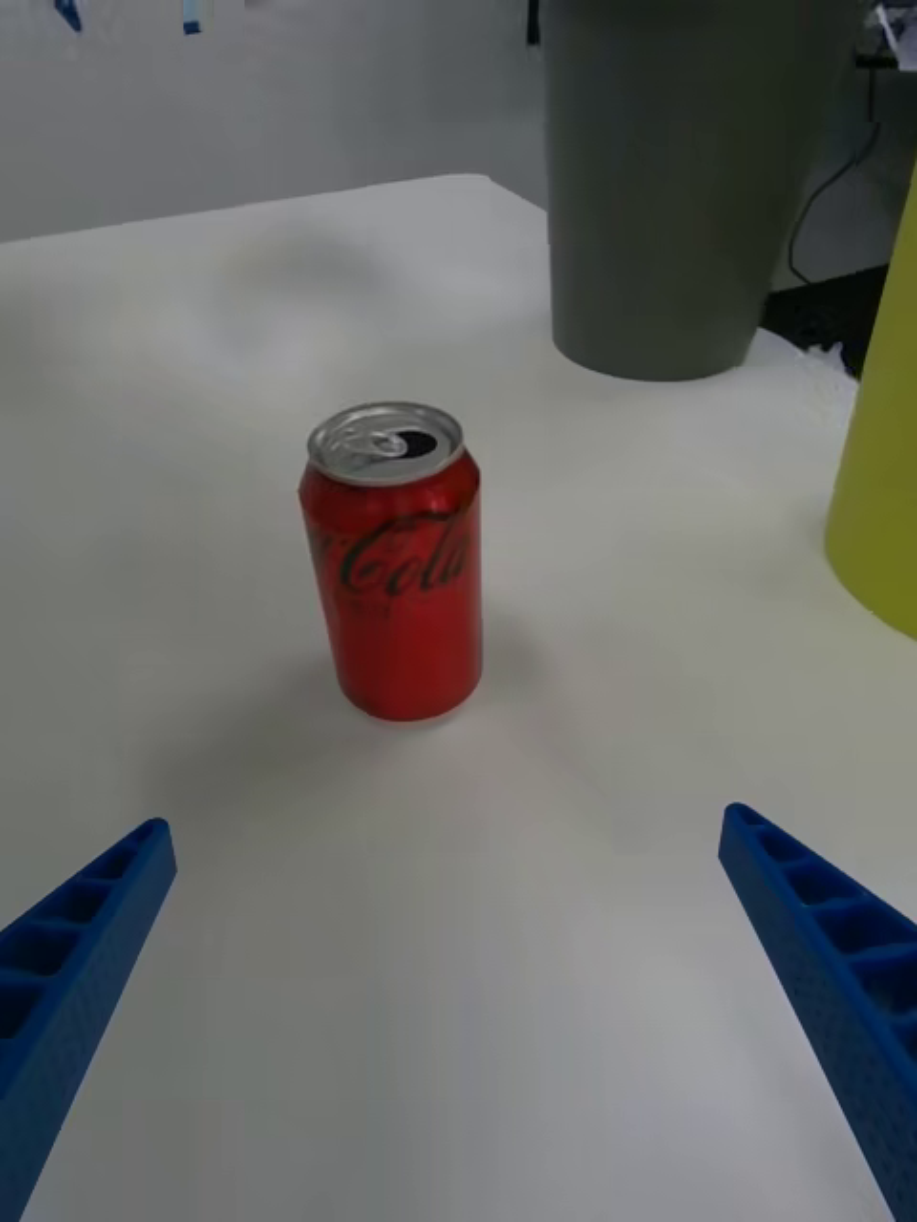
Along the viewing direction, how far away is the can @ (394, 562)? 26.0 centimeters
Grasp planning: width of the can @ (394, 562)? 6.3 centimeters
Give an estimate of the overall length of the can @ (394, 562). 13.0 centimeters
